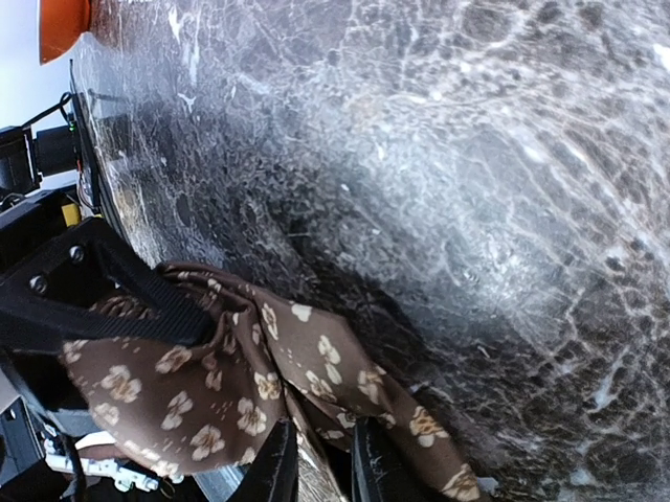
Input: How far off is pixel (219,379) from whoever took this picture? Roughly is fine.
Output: 4 inches or so.
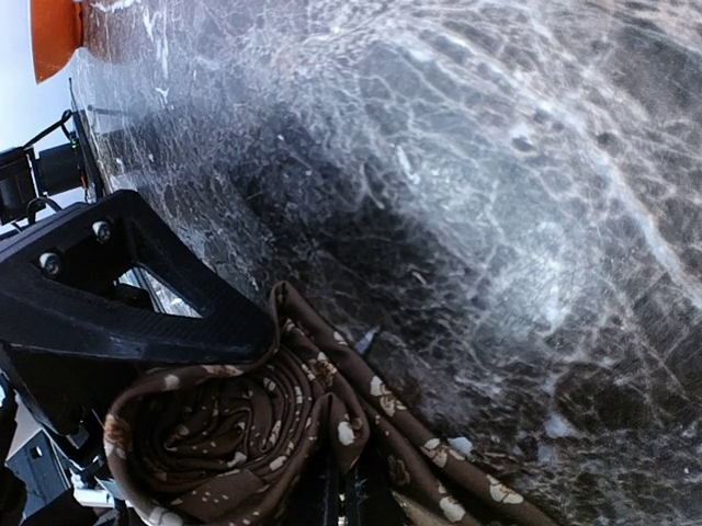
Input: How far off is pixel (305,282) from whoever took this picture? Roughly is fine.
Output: 4 inches or so.
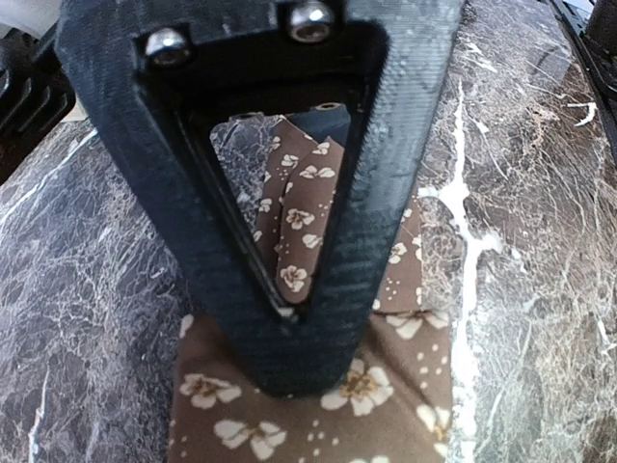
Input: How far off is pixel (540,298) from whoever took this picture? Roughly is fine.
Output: 4 inches or so.
